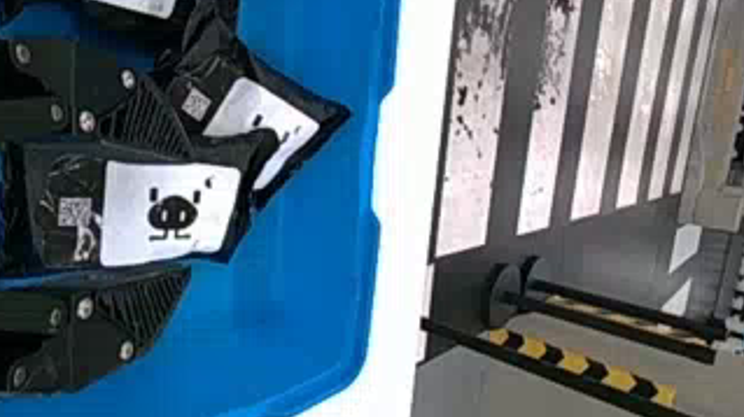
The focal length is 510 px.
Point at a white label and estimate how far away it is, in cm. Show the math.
Position in the image: (169, 203)
Edge pixels: (103, 215), (232, 215)
Span in the image = 232 - 103 = 129 px
Physical span: about 6.6 cm
Distance from the camera = focal length * physical span / span in the image = 510 * 6.6 / 129 = 26.1 cm
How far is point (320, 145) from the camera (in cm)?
33.1
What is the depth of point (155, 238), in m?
0.25
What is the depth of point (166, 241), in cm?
25.9
